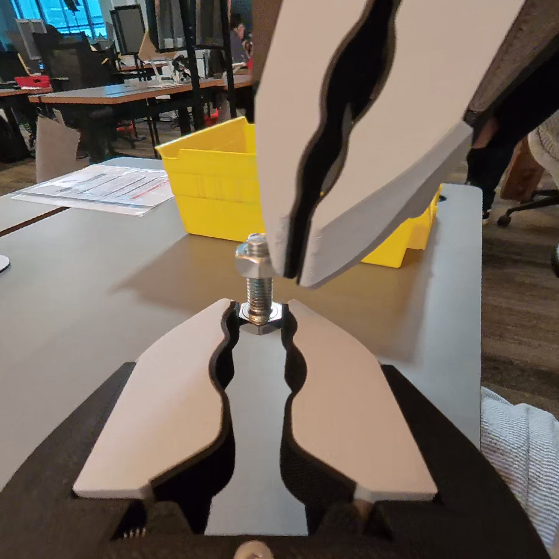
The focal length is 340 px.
[request] Which sits closer to the camera, the point at [312, 320] or the point at [326, 316], in this frame?
[reply] the point at [312, 320]
[request] At what distance from the camera does the point at [186, 340] appear (millimeters)?
[reply] 101 mm
[request] The point at [25, 545] closer than 100 mm to the lens? Answer yes or no.
[reply] yes
